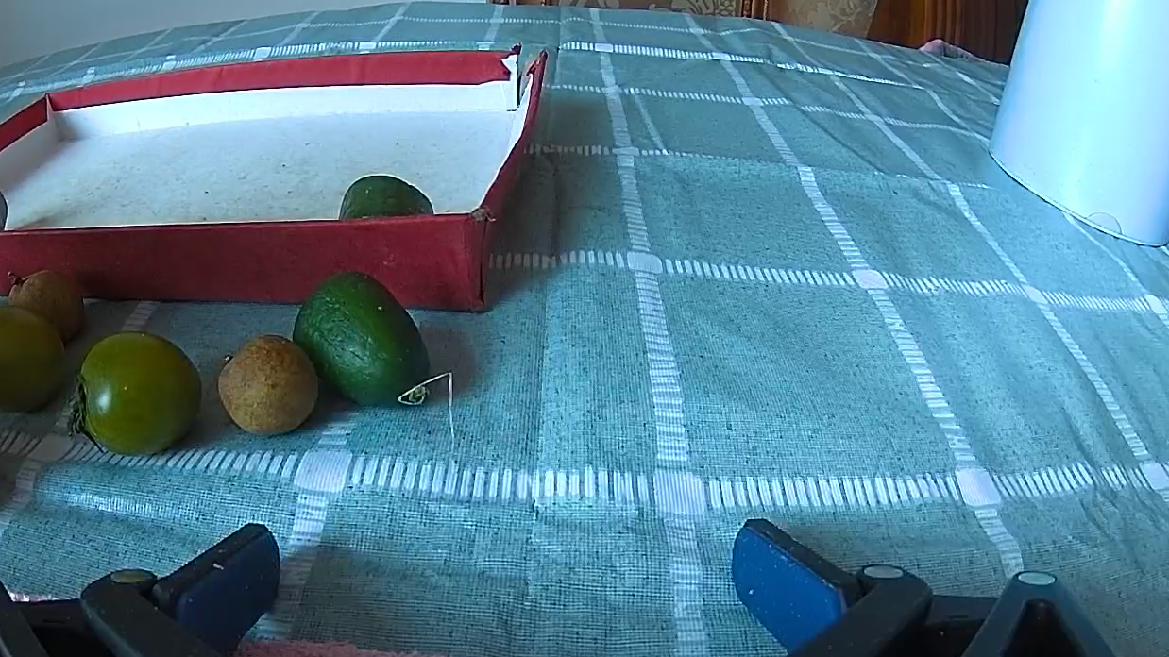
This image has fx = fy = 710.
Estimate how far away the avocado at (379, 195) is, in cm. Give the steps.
Actual span ≈ 2.7 cm
Endpoints: (343, 198), (423, 193)
Span in pixels = sqrt((423 - 343)^2 + (198 - 193)^2) = 80 px
Depth = focal length * actual span / span in pixels = 710 * 2.7 / 80 = 24.0 cm
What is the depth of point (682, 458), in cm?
17.9
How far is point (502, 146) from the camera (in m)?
0.33
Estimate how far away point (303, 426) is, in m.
0.19
